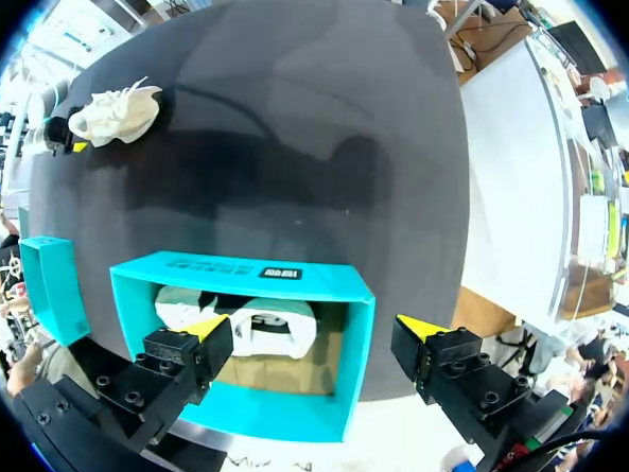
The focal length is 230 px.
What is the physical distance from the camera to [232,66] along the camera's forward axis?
326 mm

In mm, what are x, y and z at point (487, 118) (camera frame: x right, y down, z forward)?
(800, -542, 698)

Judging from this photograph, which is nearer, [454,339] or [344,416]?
[454,339]

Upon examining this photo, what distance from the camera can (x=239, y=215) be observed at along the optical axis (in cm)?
36.0

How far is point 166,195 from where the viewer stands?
0.354 m

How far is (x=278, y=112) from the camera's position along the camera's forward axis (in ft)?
1.117

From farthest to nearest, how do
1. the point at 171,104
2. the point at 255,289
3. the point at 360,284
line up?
1. the point at 171,104
2. the point at 360,284
3. the point at 255,289

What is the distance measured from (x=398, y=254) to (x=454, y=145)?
24.1 centimetres

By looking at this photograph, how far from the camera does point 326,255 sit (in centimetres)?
36.8

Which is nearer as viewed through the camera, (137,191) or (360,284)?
(360,284)

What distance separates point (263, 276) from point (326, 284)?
81mm

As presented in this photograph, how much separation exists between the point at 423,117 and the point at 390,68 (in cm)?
11.9

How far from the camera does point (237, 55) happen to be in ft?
1.059

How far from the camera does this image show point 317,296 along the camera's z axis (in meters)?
0.234

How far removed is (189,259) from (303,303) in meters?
0.201

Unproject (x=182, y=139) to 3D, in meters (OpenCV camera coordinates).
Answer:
(-0.248, -0.182, 0.343)

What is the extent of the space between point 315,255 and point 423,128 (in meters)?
0.303

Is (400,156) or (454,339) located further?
(400,156)

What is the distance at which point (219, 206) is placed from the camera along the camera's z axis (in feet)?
1.173

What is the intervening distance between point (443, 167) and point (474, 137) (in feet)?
2.618

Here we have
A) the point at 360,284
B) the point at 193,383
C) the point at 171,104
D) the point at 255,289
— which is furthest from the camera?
the point at 171,104

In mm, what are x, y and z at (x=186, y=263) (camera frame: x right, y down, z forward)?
(-199, 43, 306)

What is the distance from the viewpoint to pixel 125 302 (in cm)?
25.2
